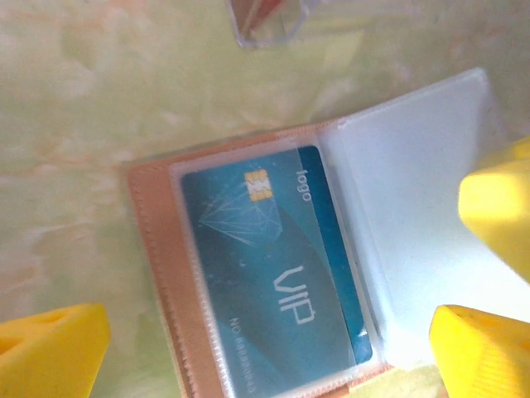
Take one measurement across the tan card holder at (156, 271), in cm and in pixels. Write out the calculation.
Physical size: about 10.2 cm
Edges: (304, 126), (373, 374)
Size in pixels = sqrt((373 - 304)^2 + (374 - 126)^2) = 257 px
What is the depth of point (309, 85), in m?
0.14
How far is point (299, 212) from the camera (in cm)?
12.4
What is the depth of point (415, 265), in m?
0.13
